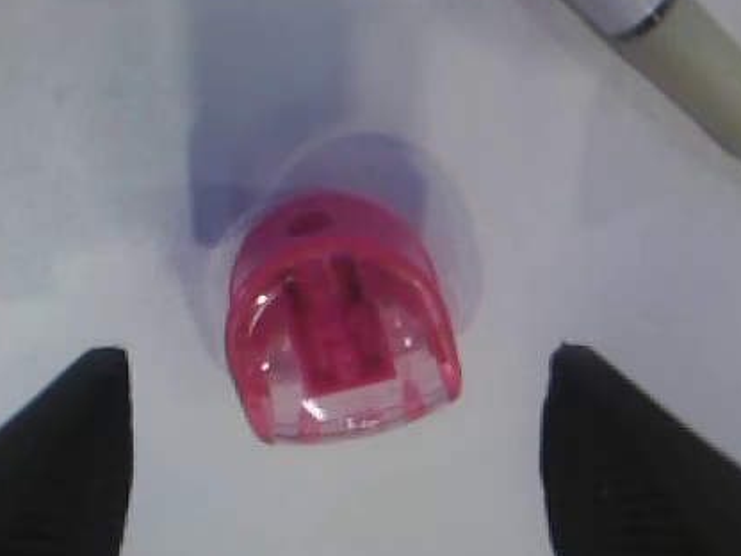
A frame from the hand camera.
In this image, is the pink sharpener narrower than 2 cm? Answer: no
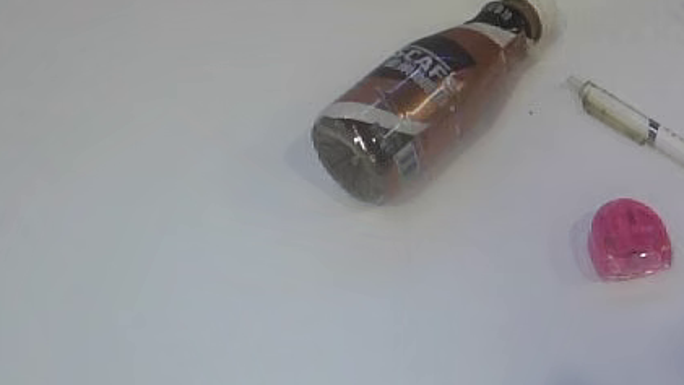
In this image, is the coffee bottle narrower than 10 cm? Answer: yes
